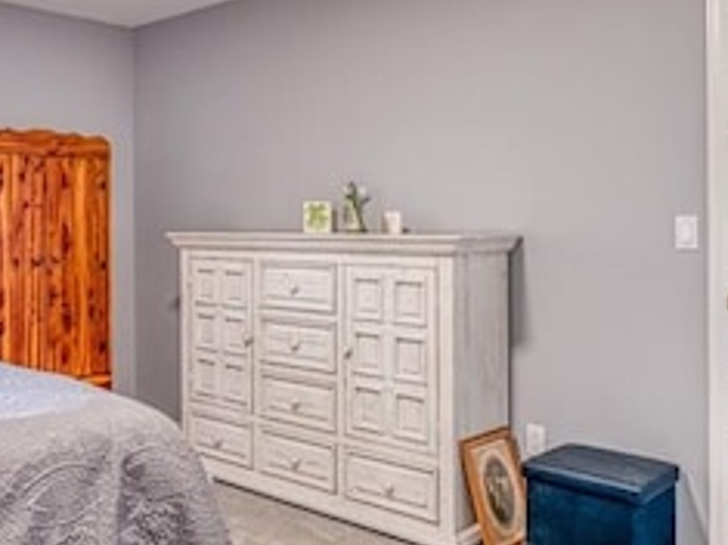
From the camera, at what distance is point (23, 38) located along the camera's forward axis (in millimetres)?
4416

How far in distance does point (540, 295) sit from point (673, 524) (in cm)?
91

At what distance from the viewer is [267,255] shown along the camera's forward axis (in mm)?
3862

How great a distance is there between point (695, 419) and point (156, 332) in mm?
2942

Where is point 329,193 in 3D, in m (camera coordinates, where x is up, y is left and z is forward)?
(0.39, 0.19, 4.24)

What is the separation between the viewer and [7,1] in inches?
169

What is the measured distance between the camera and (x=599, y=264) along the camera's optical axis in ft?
11.2

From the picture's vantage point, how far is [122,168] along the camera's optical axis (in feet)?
16.5

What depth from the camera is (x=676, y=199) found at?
3.22 meters

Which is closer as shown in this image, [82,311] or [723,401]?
[723,401]

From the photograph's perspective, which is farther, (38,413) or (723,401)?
(723,401)

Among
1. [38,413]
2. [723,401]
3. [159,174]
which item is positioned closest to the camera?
[38,413]

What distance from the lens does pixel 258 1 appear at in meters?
4.42

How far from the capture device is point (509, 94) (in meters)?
3.59

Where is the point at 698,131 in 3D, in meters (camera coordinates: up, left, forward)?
(0.49, -1.11, 3.15)

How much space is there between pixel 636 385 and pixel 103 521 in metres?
2.05

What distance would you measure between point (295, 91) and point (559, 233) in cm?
154

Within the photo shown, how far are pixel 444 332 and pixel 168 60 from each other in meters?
2.54

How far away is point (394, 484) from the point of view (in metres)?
3.50

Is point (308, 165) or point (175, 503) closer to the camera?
point (175, 503)

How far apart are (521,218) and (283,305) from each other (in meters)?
1.06

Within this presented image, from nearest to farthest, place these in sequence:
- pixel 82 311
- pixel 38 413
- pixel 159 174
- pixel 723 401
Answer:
pixel 38 413 < pixel 723 401 < pixel 82 311 < pixel 159 174

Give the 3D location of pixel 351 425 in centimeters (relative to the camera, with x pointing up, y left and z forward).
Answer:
(-61, 8, 363)
